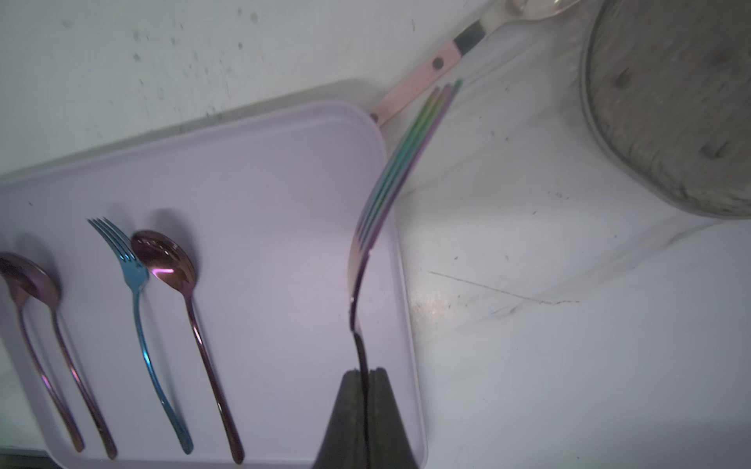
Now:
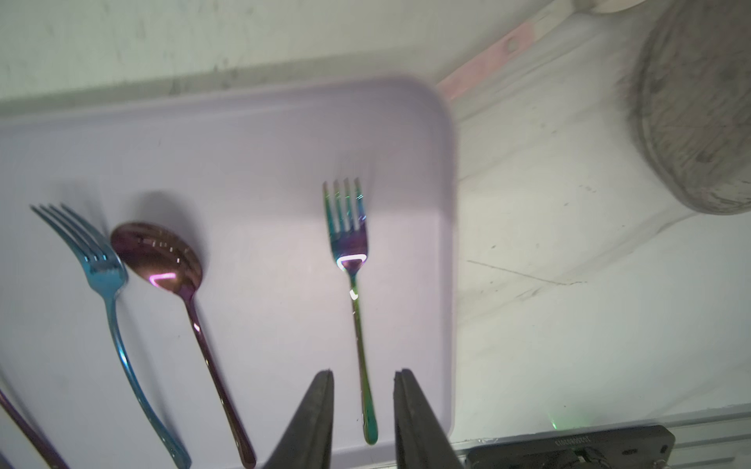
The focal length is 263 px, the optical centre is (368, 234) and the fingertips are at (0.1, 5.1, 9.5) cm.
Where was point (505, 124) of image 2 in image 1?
[450, 135]
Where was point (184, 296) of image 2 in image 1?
[184, 292]
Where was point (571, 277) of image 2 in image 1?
[557, 294]
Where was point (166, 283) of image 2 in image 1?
[168, 279]
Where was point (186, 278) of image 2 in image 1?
[183, 276]
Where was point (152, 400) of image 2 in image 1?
[164, 383]
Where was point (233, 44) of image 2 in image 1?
[218, 94]
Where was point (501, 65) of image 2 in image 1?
[432, 82]
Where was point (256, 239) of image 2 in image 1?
[236, 247]
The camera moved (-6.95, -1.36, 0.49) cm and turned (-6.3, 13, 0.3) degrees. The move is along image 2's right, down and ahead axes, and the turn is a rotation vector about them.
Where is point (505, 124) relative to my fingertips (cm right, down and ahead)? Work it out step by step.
In image 1: (450, 135)
Lens distortion: small
Without the rotation = (450, 135) rotated by (6.3, -13, -0.3) degrees = (390, 105)
Parallax in x = 390 - 505 = -115 px
Pixels from centre = 390 - 368 = 22 px
Depth = (focal length * move right - pixels from centre * move ahead) / parallax = (263 * (-6.95) - 22 * 0.49) / (-115) = (-1827.85 - 10.78) / (-115) = -1838.63 / (-115) = 16.0 cm
Right of the camera ≈ 8.4 cm
Down from the camera ≈ -6.3 cm
Offset = (right, down, depth) - fingertips = (8.4, -6.3, 16.0) - (0.1, 5.1, 9.5) = (8.3, -11.4, 6.5) cm
Would the fingertips close on that exact spot? no
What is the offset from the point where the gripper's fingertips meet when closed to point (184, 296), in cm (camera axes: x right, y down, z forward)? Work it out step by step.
In image 1: (184, 292)
Lens distortion: small
Without the rotation = (184, 292) rotated by (6.3, -13, -0.3) degrees = (82, 273)
Parallax in x = 82 - 184 = -102 px
Pixels from centre = 82 - 368 = -286 px
Depth = (focal length * move right - pixels from centre * move ahead) / parallax = (263 * (-6.95) - (-286) * 0.49) / (-102) = (-1827.85 - (-140.14)) / (-102) = -1687.71 / (-102) = 16.5 cm
Right of the camera ≈ -11.5 cm
Down from the camera ≈ 3.6 cm
Offset = (right, down, depth) - fingertips = (-11.5, 3.6, 16.5) - (0.1, 5.1, 9.5) = (-11.6, -1.5, 7.0) cm
Would the fingertips close on that exact spot? no
